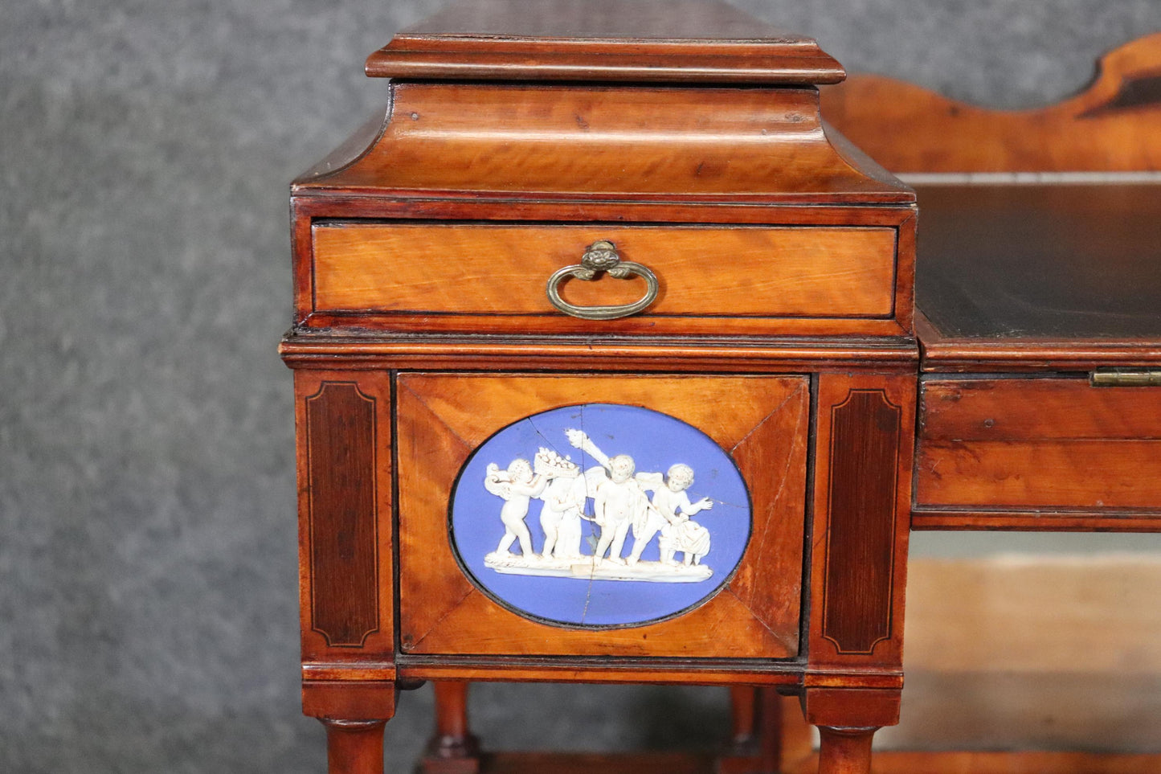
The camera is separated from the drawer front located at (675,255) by 88.0 centimetres.
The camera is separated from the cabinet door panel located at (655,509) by 90.8 centimetres.
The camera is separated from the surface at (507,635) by 92.4 centimetres.
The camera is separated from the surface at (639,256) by 88.0 centimetres.
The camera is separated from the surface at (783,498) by 90.6 centimetres.
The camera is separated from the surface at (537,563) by 91.4 centimetres.
